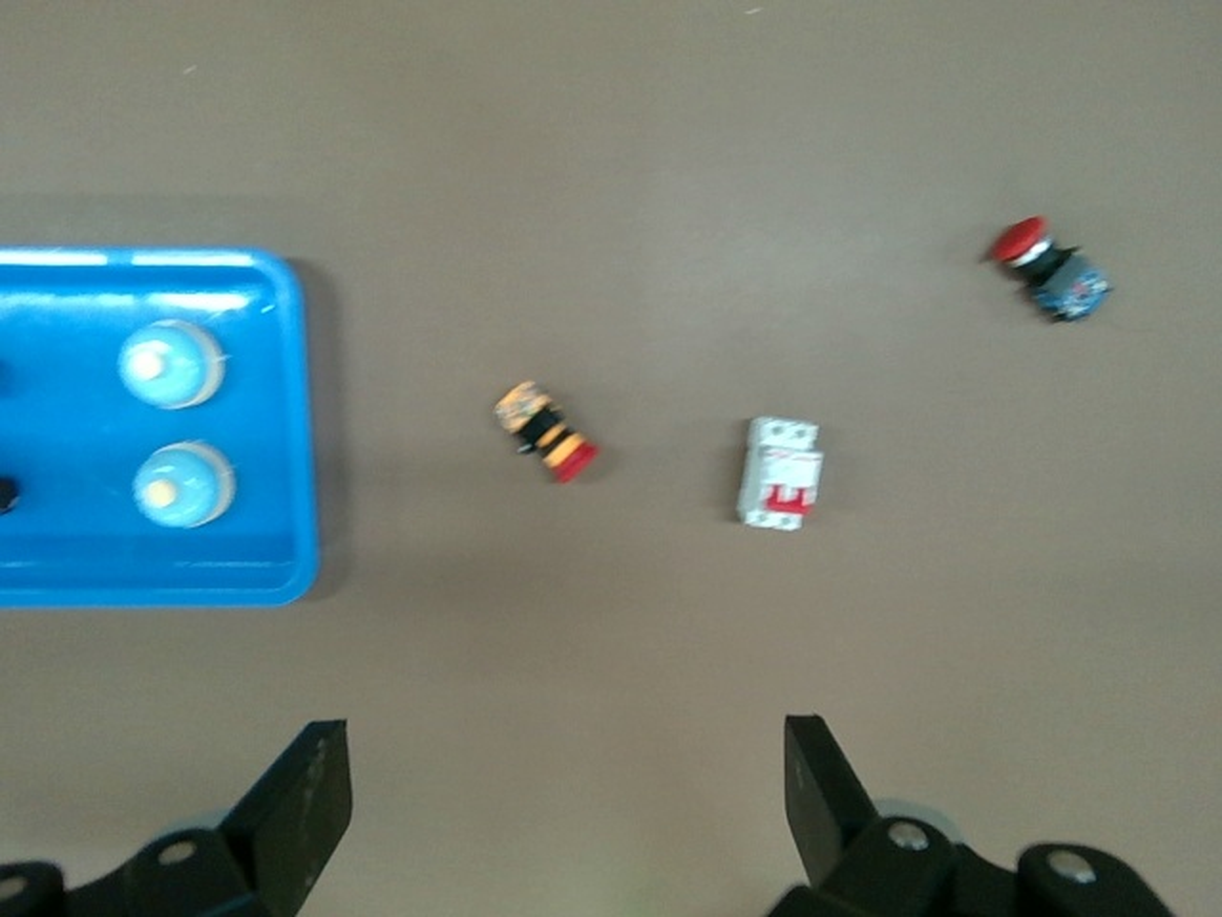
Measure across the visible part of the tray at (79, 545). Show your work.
Real size ≈ 26.6 cm
Edge pixels: (159, 249), (159, 604)
Size in the image = 604 - 249 = 355 px
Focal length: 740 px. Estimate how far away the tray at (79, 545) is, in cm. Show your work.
Distance = focal length * real size / size in the image = 740 * 26.6 / 355 = 55.4 cm
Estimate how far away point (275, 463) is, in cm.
56.9
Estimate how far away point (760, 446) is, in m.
0.53
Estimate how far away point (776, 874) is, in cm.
63.0
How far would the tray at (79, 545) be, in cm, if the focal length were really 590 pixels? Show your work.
Distance = focal length * real size / size in the image = 590 * 26.6 / 355 = 44.2 cm
